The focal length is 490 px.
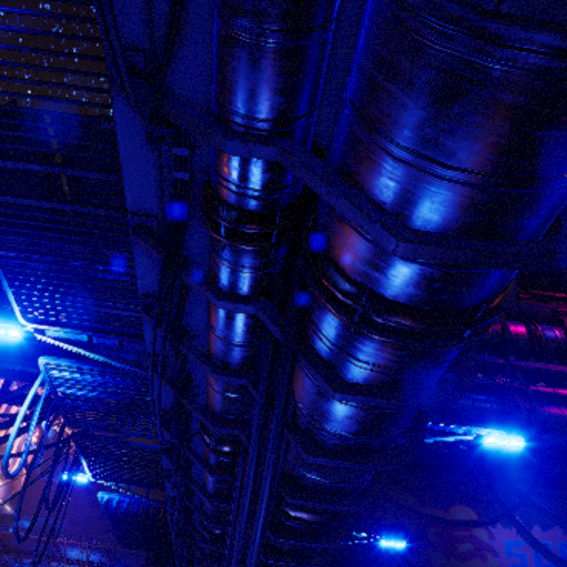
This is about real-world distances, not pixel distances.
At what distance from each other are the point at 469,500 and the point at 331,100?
26509mm

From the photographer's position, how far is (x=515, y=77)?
2.51 metres

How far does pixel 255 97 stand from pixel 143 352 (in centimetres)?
1085

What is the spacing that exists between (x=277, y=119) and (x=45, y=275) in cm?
1324

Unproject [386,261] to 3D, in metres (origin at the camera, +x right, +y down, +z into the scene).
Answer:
(0.74, -0.17, 3.66)

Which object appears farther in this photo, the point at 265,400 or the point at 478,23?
the point at 265,400

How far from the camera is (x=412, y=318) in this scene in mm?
3898

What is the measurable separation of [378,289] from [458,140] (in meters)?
1.39

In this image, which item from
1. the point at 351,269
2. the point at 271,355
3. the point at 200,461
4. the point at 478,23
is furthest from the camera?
the point at 200,461

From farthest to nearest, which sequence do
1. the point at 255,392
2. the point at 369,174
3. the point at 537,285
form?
the point at 537,285
the point at 255,392
the point at 369,174

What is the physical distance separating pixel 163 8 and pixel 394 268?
2882mm

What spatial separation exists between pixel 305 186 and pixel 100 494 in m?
13.4

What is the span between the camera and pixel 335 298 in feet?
14.1

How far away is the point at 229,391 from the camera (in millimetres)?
6856

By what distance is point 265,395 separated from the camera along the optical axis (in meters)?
5.49

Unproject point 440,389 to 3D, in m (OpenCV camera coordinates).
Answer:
(1.46, 0.99, 4.81)

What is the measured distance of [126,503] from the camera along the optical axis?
594 inches

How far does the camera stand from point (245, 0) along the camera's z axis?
3085mm

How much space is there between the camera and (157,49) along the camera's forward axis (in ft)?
14.0

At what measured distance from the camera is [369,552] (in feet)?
78.3

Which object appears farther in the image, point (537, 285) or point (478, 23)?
point (537, 285)

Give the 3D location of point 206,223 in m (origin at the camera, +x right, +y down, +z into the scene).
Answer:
(-0.76, -0.59, 4.69)

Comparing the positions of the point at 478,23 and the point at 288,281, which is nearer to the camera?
the point at 478,23
